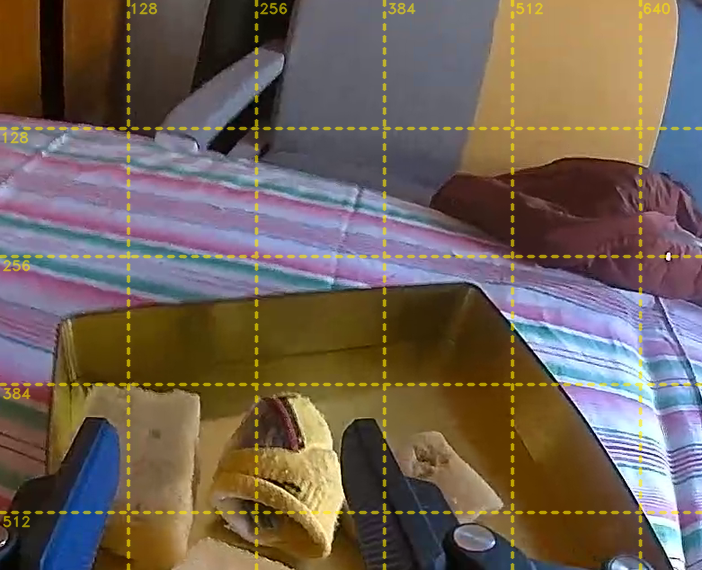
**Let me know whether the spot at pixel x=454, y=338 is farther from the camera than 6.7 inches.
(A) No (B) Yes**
(B) Yes

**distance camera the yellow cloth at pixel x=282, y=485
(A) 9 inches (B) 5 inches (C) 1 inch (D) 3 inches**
(A) 9 inches

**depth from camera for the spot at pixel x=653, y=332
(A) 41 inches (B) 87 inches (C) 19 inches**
(C) 19 inches

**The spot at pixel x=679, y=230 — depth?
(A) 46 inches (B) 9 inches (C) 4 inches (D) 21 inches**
(D) 21 inches

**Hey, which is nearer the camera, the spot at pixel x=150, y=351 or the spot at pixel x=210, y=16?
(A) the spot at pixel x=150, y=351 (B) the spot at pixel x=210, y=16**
(A) the spot at pixel x=150, y=351

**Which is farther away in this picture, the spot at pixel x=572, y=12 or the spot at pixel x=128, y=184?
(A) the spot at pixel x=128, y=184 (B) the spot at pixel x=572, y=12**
(B) the spot at pixel x=572, y=12

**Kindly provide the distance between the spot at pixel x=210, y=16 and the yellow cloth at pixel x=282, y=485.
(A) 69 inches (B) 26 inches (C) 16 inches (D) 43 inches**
(D) 43 inches

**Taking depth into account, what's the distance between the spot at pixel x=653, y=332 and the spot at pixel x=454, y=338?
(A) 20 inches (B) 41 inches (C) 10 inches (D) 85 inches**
(C) 10 inches

